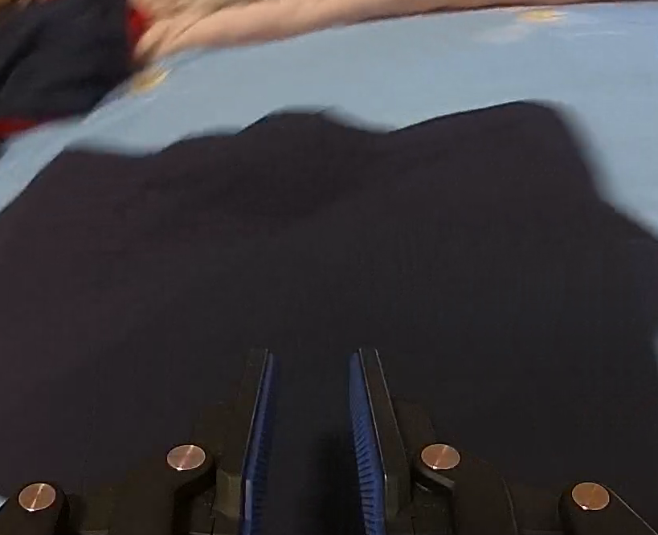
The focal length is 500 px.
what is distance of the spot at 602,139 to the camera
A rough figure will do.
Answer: Approx. 31cm
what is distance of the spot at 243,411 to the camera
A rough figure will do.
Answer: Approx. 10cm
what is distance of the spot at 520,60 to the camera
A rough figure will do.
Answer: Approx. 47cm
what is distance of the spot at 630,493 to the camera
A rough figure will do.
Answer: Approx. 14cm
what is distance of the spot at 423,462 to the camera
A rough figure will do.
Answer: Approx. 8cm
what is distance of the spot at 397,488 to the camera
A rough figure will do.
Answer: Approx. 8cm
